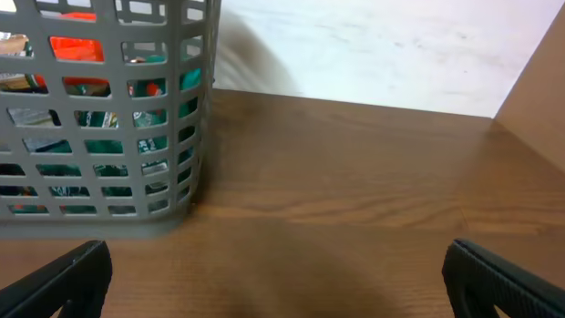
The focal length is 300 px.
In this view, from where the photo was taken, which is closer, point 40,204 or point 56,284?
point 56,284

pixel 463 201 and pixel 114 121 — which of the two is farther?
pixel 463 201

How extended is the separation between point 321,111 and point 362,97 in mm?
114

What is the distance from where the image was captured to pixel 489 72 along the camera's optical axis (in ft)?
2.012

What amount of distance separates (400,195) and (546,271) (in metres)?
0.169

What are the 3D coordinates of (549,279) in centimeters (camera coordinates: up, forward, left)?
(-13.0, 31.6, -28.7)

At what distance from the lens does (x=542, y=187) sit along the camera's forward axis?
464 millimetres

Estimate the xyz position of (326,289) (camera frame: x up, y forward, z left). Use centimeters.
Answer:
(-12.0, 27.2, -4.1)

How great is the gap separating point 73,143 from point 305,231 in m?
0.229

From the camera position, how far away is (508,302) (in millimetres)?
68

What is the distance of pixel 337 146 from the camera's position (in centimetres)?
48.4

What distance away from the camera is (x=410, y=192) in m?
0.408

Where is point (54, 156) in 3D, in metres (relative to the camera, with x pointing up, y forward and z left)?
(0.002, 0.202, 0.157)

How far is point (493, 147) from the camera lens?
0.555m

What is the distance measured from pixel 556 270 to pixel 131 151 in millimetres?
449

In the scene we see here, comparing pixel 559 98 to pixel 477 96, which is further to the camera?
pixel 477 96

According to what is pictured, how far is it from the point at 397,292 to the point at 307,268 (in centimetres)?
8.8

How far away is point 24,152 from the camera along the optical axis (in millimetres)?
197

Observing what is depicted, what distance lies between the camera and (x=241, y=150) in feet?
1.443

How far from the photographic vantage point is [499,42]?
0.580 m

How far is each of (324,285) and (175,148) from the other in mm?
182

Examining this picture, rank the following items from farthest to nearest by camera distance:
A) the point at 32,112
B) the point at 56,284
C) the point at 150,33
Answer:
the point at 32,112
the point at 150,33
the point at 56,284

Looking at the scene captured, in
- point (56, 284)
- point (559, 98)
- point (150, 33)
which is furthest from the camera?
point (559, 98)
